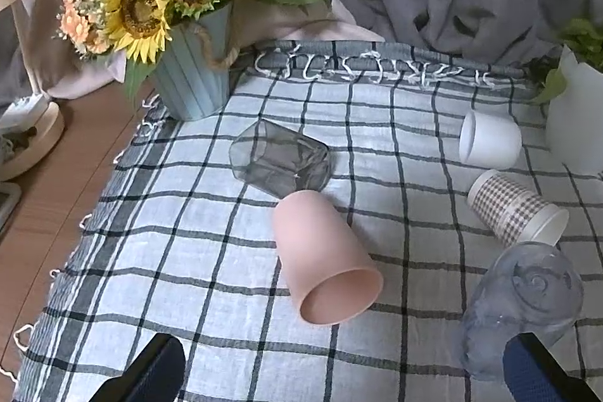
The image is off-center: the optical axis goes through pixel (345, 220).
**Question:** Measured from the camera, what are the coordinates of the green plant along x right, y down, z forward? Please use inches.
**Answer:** (12.3, -5.4, 15.2)

